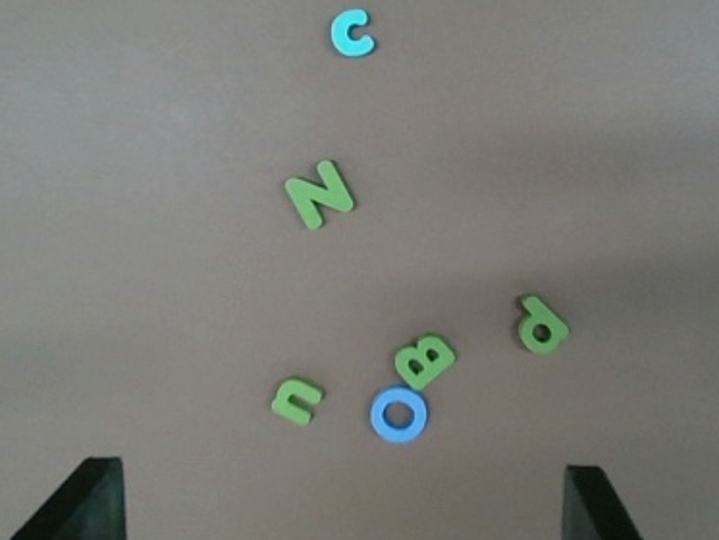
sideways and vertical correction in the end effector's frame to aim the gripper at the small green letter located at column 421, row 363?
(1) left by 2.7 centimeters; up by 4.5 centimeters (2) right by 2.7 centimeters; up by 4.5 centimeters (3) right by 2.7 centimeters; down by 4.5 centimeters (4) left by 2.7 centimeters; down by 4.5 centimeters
(3) right by 2.7 centimeters; down by 4.5 centimeters

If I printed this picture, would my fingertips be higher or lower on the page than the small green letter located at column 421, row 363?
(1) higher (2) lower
(2) lower

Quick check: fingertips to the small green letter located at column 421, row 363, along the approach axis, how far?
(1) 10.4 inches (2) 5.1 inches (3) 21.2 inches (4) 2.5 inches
(1) 10.4 inches

